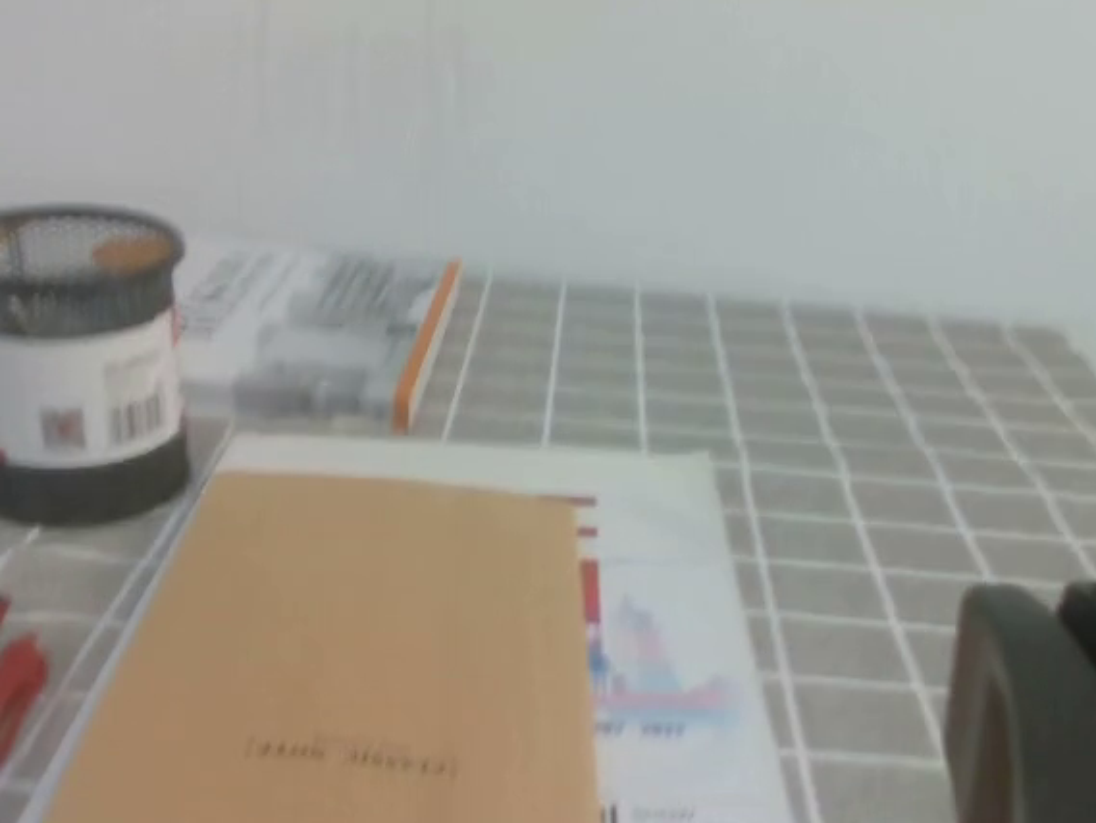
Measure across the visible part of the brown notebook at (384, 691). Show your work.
Actual span ≈ 14.1 cm
Edges: (106, 691), (588, 691)
Span in the image = 588 − 106 = 482 px
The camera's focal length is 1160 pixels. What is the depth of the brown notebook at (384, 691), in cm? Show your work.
Depth = focal length × actual span ÷ span in the image = 1160 × 14.1 ÷ 482 = 33.9 cm
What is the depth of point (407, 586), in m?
0.400
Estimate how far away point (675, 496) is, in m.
0.496
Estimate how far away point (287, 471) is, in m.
0.468
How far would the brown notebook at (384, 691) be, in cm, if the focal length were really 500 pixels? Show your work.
Depth = focal length × actual span ÷ span in the image = 500 × 14.1 ÷ 482 = 14.6 cm
